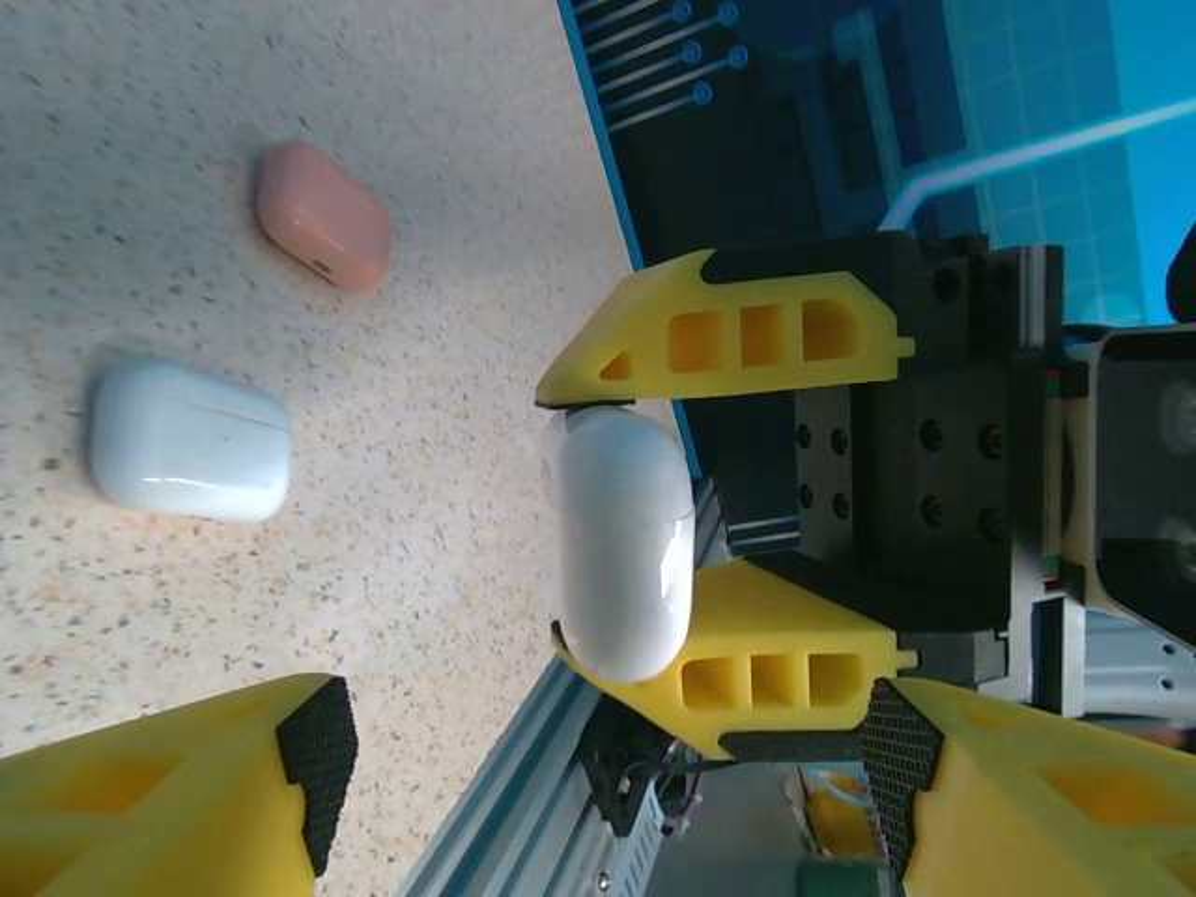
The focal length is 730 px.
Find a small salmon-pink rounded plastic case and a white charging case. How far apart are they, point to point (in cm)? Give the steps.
Small salmon-pink rounded plastic case: pixel (318, 213), depth ~ 27.0 cm
White charging case: pixel (193, 443), depth ~ 20.6 cm
Offset across the image ~ 8.7 cm
Depth offset = 27.0 - 20.6 = 6.4 cm
Total distance = sqrt(offset across the image**2 + depth offset**2) = sqrt(8.7**2 + 6.4**2) = 10.8 cm
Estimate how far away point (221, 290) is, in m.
0.250
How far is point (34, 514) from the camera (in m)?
0.184
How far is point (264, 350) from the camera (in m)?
0.262
